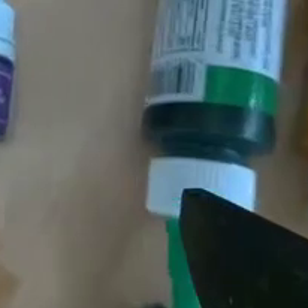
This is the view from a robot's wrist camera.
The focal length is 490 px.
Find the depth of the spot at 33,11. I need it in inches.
6.0 inches

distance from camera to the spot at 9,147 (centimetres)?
14.6 centimetres

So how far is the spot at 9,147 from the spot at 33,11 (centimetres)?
4.5 centimetres

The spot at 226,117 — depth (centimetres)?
12.5 centimetres

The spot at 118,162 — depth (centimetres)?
15.2 centimetres

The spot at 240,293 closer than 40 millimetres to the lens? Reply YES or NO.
NO

